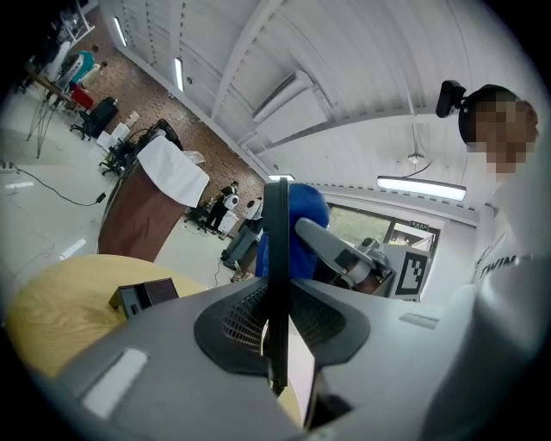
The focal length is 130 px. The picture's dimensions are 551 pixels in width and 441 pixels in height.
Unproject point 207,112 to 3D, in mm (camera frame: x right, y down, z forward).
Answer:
(-2169, -3219, 3131)

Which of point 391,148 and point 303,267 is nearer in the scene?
point 303,267

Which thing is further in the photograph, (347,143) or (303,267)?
(347,143)

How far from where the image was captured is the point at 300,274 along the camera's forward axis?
15.0 cm

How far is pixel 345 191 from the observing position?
2.860 m

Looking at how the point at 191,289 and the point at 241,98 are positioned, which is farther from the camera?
the point at 241,98

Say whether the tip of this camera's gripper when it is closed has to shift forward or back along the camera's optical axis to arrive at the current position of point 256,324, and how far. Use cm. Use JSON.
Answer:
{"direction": "back", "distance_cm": 2.7}

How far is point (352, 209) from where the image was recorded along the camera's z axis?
2940mm

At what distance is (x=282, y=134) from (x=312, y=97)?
102.2cm

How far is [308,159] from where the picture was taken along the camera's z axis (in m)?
2.942

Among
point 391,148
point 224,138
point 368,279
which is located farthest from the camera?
point 224,138

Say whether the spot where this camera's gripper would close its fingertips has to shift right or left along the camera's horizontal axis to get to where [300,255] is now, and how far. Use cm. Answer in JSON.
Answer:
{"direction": "right", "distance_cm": 2.0}

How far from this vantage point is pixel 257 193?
476.4cm

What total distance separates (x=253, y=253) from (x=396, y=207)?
2.882 meters

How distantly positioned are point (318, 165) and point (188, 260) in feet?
10.604

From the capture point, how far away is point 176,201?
651mm

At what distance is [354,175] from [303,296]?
116.58 inches

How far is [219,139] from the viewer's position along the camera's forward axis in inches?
142.61

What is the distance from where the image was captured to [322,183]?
3.467 m

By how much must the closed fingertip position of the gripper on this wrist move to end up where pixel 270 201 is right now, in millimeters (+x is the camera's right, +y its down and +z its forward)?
(-14, -66, 3)

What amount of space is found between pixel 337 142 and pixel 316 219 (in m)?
2.478

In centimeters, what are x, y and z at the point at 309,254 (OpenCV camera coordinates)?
(4.0, 4.8, 15.4)

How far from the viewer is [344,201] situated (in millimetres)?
2980

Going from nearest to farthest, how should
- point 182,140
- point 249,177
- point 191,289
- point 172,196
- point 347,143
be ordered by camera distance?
point 191,289 < point 172,196 < point 347,143 < point 182,140 < point 249,177

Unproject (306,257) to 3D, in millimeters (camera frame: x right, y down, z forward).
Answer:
(35, 51, 153)

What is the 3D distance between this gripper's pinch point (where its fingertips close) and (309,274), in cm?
5.7

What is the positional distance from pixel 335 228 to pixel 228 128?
4375mm
